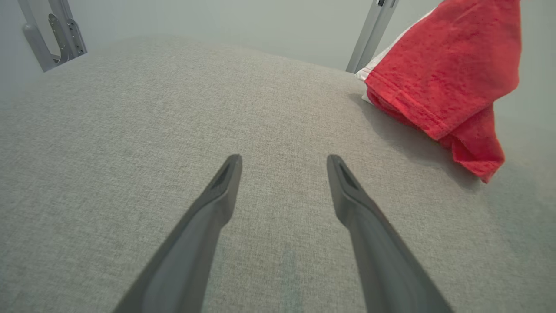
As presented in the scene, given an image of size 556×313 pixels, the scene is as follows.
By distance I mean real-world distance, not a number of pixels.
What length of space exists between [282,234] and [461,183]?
20.5 centimetres

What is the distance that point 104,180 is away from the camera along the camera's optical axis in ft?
0.521

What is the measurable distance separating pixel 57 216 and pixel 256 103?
7.90 inches

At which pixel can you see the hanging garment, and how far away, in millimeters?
(443,78), 208 millimeters

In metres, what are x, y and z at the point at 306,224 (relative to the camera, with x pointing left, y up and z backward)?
(-0.022, -0.058, -0.163)

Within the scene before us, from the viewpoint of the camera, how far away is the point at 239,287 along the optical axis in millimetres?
132

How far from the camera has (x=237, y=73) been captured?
307 millimetres

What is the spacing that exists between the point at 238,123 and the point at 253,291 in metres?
0.153

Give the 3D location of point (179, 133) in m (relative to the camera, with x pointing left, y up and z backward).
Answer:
(0.093, 0.015, -0.202)

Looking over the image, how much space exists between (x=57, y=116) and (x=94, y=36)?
81.0 centimetres

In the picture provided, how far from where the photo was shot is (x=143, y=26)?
2.318 ft

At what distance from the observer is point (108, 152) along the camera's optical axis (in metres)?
0.175

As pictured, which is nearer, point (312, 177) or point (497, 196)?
point (312, 177)

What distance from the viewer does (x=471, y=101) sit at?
7.49 inches

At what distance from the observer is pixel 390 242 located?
0.061 meters

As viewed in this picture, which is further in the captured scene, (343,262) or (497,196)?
(497,196)

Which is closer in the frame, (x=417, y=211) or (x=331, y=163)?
(x=331, y=163)

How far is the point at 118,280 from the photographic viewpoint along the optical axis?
12.2 cm
